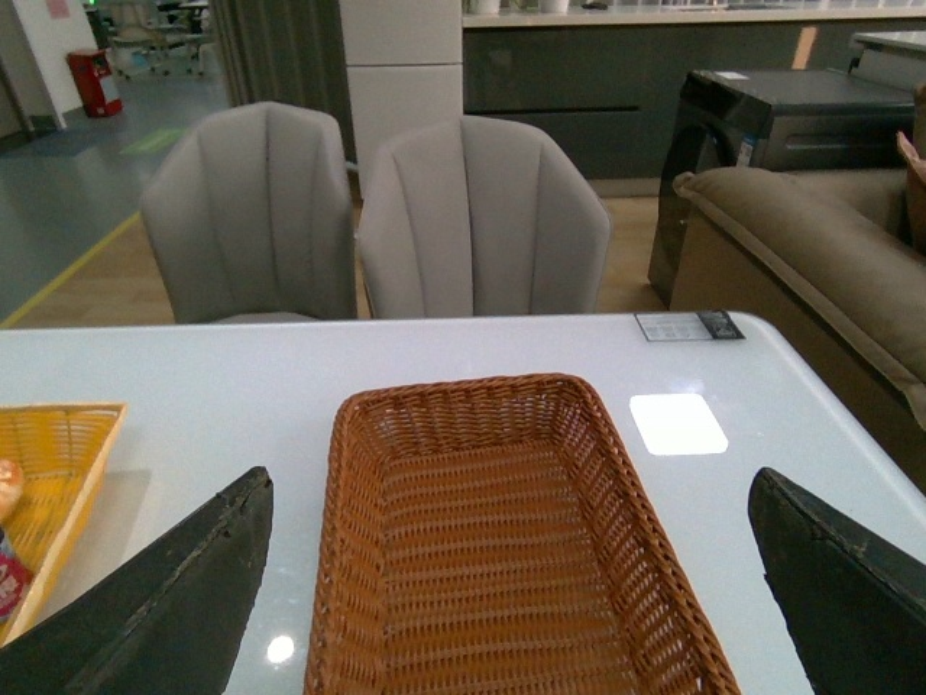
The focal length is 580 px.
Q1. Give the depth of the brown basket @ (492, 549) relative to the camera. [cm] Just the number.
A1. 47.8

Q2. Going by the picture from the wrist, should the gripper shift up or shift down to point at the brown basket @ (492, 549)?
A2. down

